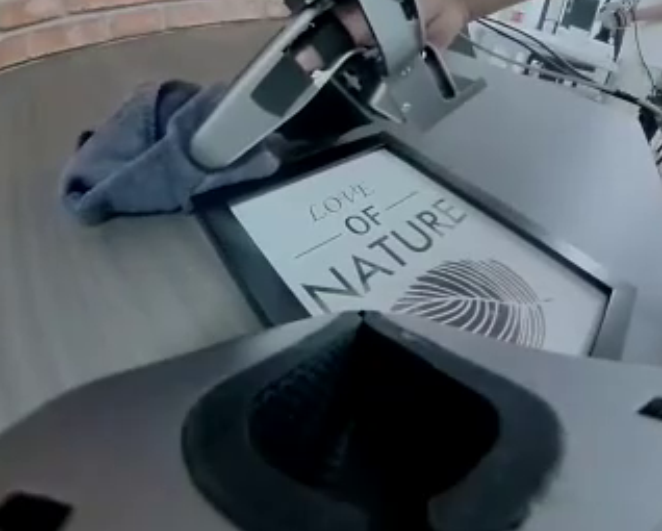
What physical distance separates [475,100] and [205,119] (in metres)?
0.33

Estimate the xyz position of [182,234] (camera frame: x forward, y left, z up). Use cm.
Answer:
(16.4, 8.0, 1.4)

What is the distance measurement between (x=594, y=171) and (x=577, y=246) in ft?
0.44

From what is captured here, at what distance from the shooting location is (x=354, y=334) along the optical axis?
0.11m

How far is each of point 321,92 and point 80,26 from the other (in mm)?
542

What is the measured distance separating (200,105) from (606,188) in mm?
328

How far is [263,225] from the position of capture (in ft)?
0.54

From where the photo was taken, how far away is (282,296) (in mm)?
139

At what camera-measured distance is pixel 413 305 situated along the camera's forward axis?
14.2cm

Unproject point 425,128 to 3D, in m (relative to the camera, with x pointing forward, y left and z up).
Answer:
(0.174, -0.059, 0.082)

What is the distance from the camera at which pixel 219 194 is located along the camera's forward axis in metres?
0.17

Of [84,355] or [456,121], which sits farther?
[456,121]

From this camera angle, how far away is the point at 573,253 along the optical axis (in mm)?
164

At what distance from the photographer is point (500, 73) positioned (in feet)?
1.43

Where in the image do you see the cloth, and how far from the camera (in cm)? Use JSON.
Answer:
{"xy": [130, 167], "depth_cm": 14.7}

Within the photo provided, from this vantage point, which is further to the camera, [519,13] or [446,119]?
[519,13]

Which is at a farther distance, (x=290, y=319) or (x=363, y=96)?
(x=363, y=96)

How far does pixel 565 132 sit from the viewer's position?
11.56 inches
